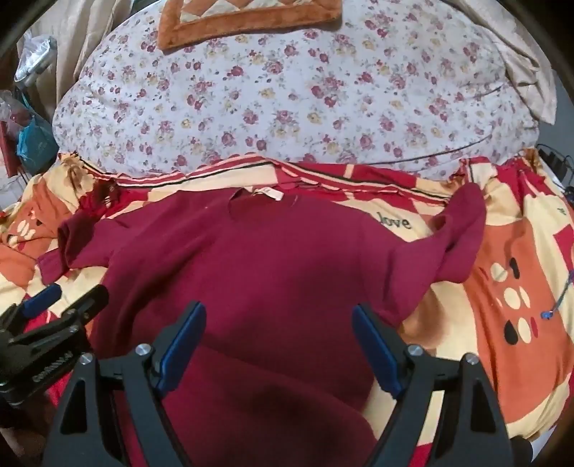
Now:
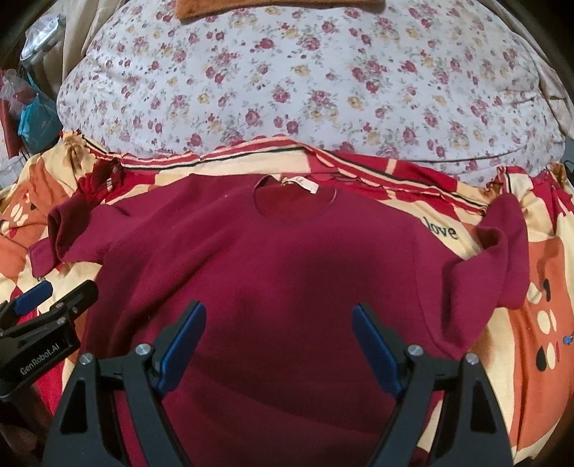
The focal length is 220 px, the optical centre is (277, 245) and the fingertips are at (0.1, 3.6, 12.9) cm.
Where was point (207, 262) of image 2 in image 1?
[191, 260]
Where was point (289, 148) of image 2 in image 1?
[259, 164]
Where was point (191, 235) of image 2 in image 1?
[178, 241]
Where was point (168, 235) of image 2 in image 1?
[161, 242]
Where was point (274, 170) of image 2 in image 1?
[247, 183]
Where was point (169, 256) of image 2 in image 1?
[162, 257]
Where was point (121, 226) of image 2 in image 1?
[122, 236]
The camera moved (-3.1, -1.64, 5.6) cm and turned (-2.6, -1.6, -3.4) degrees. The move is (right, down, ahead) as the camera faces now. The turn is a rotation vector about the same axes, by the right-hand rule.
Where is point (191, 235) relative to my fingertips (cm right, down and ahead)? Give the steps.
In image 1: (178, 241)
Lens distortion: too large to triangulate
Estimated depth ≈ 21.2 cm
Right of the camera ≈ -8.8 cm
Down from the camera ≈ -1.0 cm
From the fingertips = (right, down, depth) − fingertips = (-8.8, -1.0, 21.2) − (0.1, 3.6, 12.9) = (-8.9, -4.6, 8.3) cm
Between the fingers? no
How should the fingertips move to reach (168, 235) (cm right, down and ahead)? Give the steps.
In image 1: (161, 242)
Lens distortion: too large to triangulate
Estimated depth ≈ 21.3 cm
Right of the camera ≈ -11.5 cm
Down from the camera ≈ -1.0 cm
From the fingertips = (right, down, depth) − fingertips = (-11.5, -1.0, 21.3) − (0.1, 3.6, 12.9) = (-11.6, -4.6, 8.4) cm
Between the fingers? no
